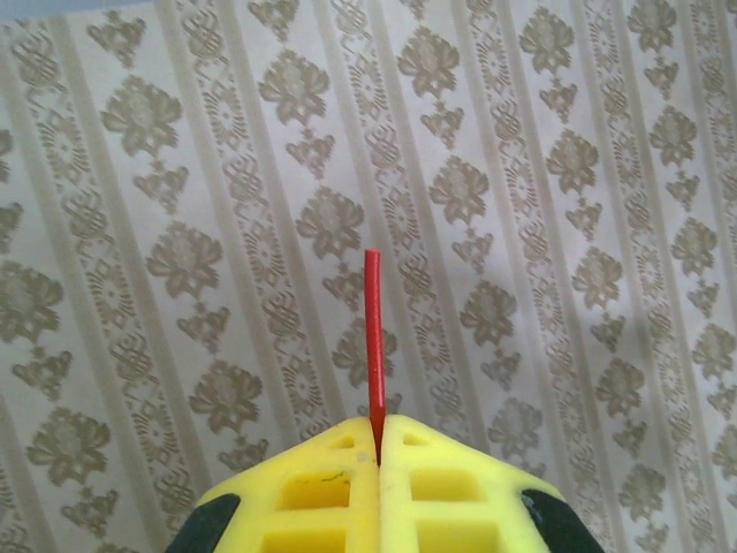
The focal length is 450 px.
<question>Which has the larger distance to the camera, point 708,505 or point 320,30?</question>
<answer>Of point 708,505 and point 320,30, the more distant from the viewpoint is point 708,505.</answer>
<question>What's the depth to point 66,441?</question>
<answer>The camera depth at point 66,441 is 39.9 cm.</answer>
<question>Checking: how far is point 251,84 from point 192,381?</question>
<answer>The distance separating point 251,84 and point 192,381 is roughly 28.6 cm.</answer>
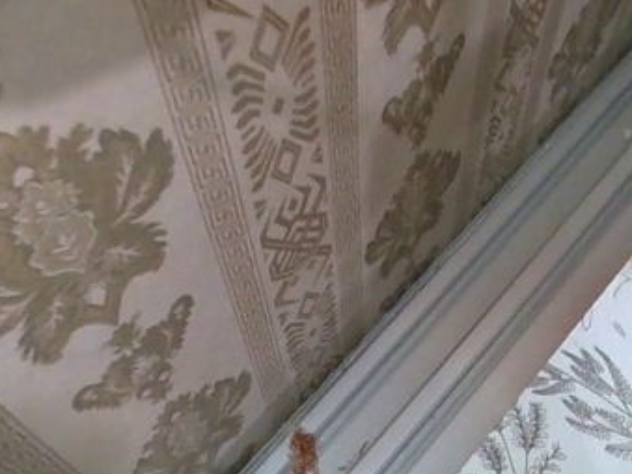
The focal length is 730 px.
<question>Which has the larger distance to the camera, point 142,379 or point 543,366?</question>
<answer>Of point 142,379 and point 543,366, the more distant from the viewpoint is point 543,366.</answer>
<question>What's the depth to point 166,376?</question>
<answer>The camera depth at point 166,376 is 23.5 cm.</answer>
<question>Checking: how far is point 88,137 from point 543,366?</question>
<answer>The distance separating point 88,137 and point 543,366 is roughly 22.5 cm.</answer>
